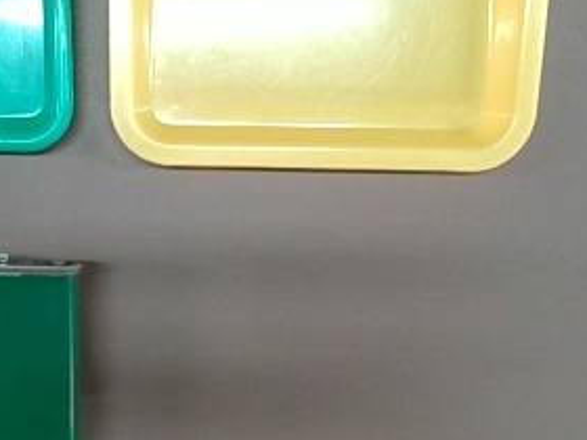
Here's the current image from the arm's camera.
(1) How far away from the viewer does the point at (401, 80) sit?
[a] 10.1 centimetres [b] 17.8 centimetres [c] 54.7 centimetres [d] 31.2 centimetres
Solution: c
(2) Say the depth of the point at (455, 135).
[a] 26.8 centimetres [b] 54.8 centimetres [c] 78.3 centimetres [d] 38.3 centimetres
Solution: b
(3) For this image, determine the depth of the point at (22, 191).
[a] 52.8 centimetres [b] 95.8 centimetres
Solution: a
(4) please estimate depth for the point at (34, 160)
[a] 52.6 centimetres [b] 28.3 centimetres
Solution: a
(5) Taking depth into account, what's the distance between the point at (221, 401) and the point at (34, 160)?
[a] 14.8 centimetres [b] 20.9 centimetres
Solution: b
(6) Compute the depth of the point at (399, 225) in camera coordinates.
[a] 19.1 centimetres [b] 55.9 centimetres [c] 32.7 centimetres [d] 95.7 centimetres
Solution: b
